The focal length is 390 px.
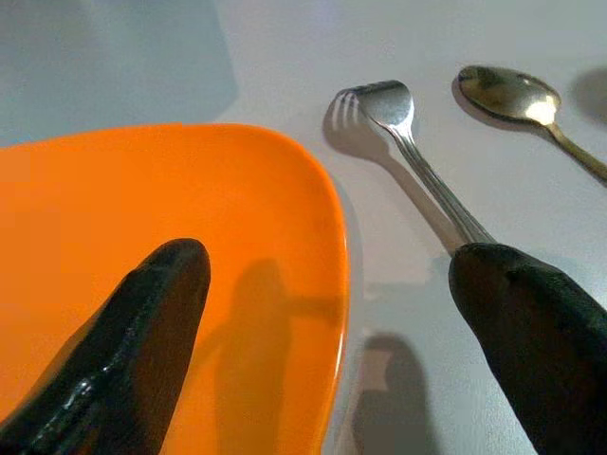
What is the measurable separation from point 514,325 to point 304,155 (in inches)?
4.15

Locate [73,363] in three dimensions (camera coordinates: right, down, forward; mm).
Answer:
(-36, 22, 58)

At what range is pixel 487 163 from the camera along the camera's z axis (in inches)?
6.66

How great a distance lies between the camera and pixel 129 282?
0.246ft

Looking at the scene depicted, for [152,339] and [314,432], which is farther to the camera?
[314,432]

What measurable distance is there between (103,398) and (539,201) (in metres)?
0.16

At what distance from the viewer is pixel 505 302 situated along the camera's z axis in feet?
0.26

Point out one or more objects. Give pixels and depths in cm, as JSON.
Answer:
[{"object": "fork", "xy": [407, 141], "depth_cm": 17.8}]

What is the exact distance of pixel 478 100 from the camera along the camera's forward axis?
19.7 cm

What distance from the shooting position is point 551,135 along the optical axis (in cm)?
17.8

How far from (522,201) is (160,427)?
0.15 metres

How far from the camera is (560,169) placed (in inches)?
6.43

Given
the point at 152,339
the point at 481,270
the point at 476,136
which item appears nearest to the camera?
the point at 152,339

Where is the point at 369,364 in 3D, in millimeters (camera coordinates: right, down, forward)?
(19, 43, 114)

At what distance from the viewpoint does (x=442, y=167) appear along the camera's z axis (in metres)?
0.17

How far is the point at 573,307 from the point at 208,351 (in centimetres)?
10.1

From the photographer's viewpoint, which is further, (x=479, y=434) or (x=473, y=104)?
(x=473, y=104)

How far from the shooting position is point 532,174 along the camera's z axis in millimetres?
162
